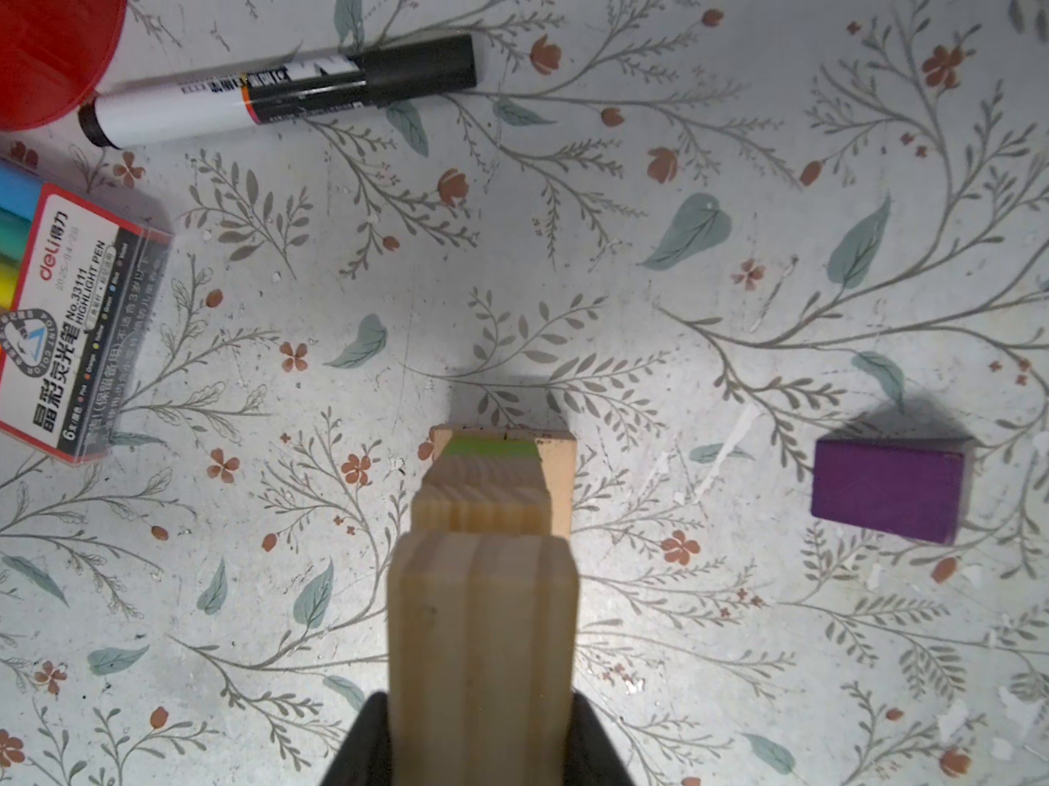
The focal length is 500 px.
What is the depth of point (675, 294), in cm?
19.0
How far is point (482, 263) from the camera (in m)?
0.194
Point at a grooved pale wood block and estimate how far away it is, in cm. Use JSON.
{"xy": [483, 593], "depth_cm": 7.8}
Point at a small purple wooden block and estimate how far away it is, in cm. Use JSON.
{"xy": [885, 485], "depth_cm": 17.9}
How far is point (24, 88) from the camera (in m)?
0.181
